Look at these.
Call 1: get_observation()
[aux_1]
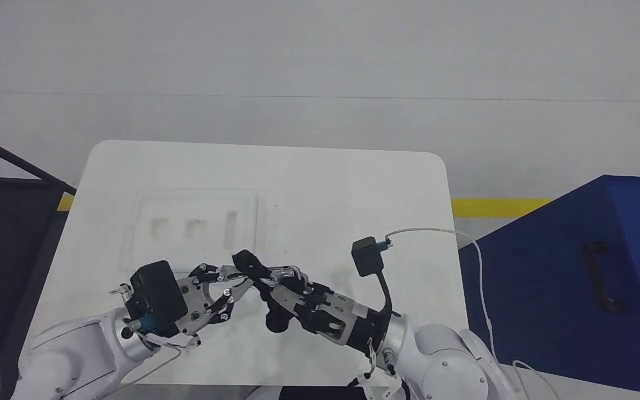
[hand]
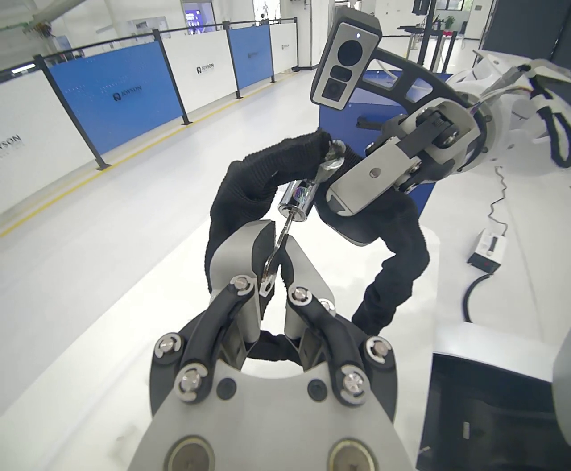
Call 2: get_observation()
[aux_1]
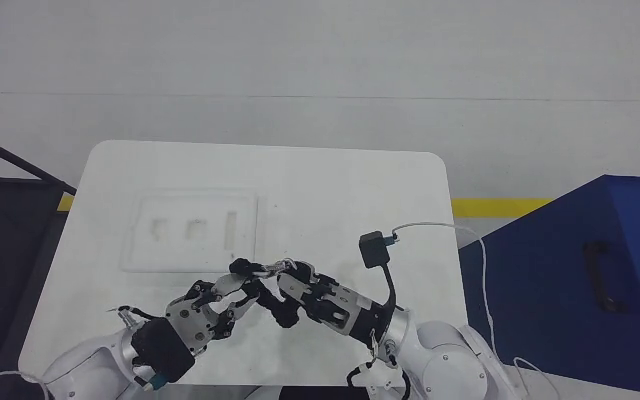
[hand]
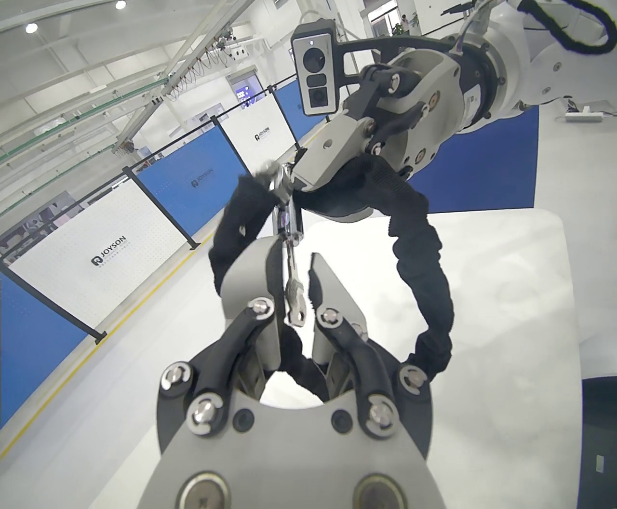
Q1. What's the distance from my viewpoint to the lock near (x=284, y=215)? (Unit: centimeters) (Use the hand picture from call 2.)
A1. 13.4

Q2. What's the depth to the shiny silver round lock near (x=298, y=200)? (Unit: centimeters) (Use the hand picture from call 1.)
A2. 12.5

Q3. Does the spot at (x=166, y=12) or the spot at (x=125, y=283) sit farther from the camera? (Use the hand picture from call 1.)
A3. spot at (x=166, y=12)

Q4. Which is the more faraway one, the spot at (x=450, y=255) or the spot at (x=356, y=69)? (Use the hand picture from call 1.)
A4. spot at (x=450, y=255)

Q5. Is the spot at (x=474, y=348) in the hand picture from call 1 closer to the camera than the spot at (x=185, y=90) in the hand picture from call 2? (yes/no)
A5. yes

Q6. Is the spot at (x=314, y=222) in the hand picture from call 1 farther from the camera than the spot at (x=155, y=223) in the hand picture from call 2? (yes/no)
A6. no

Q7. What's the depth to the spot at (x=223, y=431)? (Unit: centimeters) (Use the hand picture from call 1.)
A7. 5.0

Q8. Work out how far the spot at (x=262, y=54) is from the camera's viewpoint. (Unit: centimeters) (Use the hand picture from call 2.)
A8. 526.4

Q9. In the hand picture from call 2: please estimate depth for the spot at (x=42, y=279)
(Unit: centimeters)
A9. 191.1

